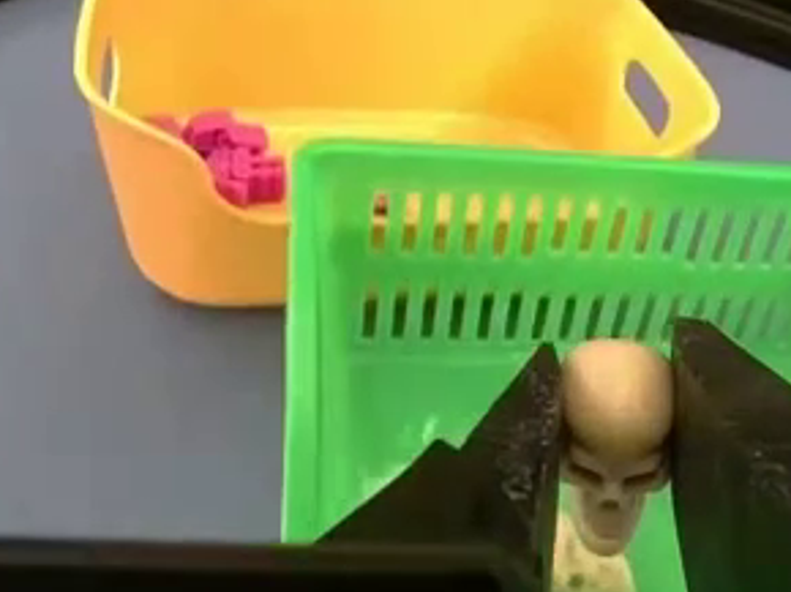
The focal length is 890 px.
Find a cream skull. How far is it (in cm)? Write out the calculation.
Position in the image: (617, 383)
Edges: (617, 342), (617, 552)
Size in the image = 552 - 342 = 210 px
Real size ~ 2.5 cm
Distance = focal length * real size / size in the image = 890 * 2.5 / 210 = 10.6 cm
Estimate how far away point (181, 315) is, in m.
0.214
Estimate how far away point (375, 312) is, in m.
0.210
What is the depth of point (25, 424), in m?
0.183
